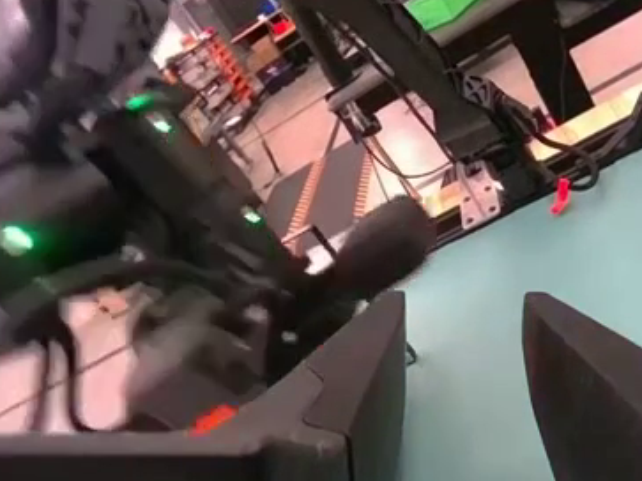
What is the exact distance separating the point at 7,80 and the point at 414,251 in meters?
0.186

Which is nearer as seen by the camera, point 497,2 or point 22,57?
point 22,57

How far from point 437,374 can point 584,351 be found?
18.70 inches

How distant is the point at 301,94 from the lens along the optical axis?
4.923 m

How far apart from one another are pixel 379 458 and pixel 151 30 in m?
0.261

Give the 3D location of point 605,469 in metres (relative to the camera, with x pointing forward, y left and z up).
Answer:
(0.068, -0.035, -0.029)

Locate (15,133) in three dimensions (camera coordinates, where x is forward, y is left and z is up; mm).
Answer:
(254, 123, 44)

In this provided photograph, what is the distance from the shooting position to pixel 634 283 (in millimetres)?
453

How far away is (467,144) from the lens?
23.26 inches

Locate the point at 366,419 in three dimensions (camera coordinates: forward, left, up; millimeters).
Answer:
(67, -6, -21)

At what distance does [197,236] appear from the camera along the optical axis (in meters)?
0.275

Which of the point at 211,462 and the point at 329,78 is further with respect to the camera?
the point at 329,78

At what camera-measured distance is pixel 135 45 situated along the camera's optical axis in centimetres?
27.4

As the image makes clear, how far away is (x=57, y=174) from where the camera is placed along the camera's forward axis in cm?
25.1

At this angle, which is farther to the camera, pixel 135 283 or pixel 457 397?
pixel 457 397

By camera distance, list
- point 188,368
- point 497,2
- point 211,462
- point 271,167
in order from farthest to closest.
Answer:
point 271,167 > point 497,2 > point 188,368 > point 211,462

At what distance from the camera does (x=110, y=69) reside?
260 mm

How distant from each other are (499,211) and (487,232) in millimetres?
30

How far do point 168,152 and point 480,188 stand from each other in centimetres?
49.7

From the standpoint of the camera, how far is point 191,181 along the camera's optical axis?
0.915 ft

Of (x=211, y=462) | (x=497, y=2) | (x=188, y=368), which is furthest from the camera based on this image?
(x=497, y=2)

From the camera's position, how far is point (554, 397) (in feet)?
0.276

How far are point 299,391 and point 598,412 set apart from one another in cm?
3.7
